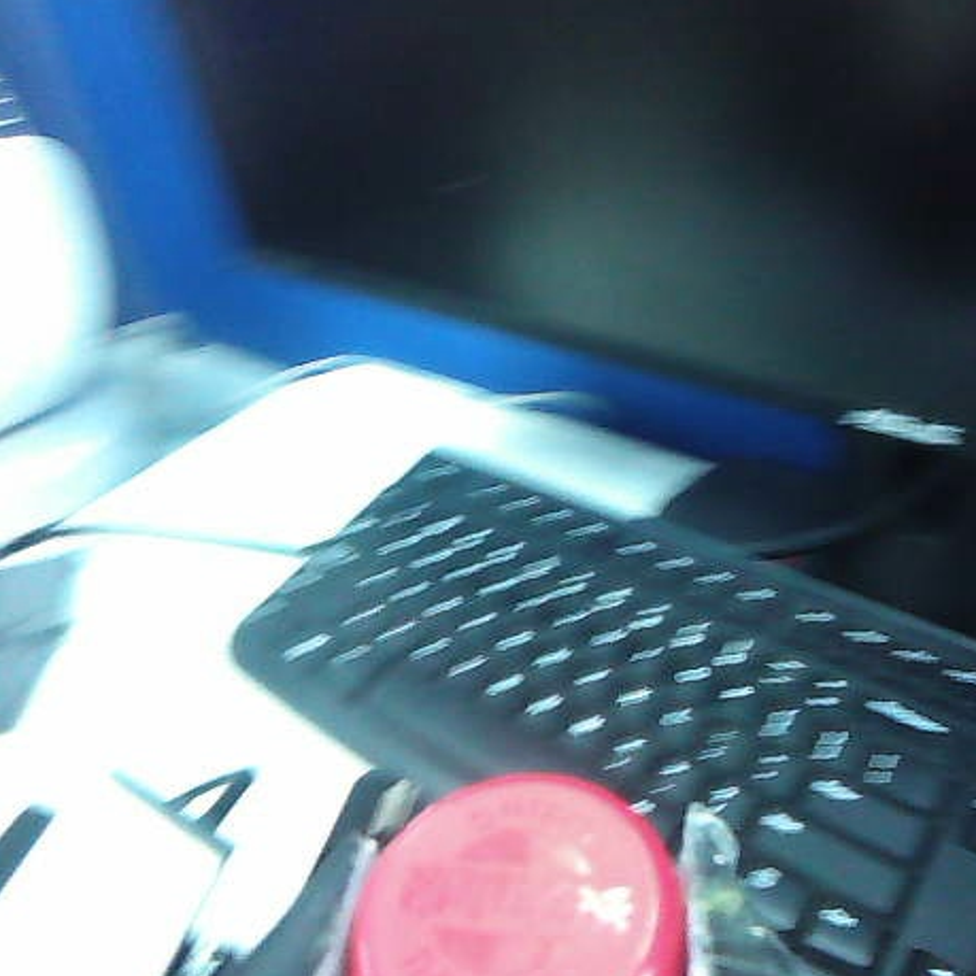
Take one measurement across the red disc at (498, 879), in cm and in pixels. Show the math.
True size ~ 2.9 cm
Edge pixels: (364, 879), (681, 879)
Apparent size = 681 - 364 = 317 px
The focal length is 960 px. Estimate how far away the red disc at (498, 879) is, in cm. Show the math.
Depth = focal length * true size / apparent size = 960 * 2.9 / 317 = 8.8 cm
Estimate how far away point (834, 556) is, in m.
0.406
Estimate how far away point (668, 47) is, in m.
0.277
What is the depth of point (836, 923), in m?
0.299
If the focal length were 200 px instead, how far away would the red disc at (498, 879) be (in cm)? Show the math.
Depth = focal length * true size / apparent size = 200 * 2.9 / 317 = 1.8 cm
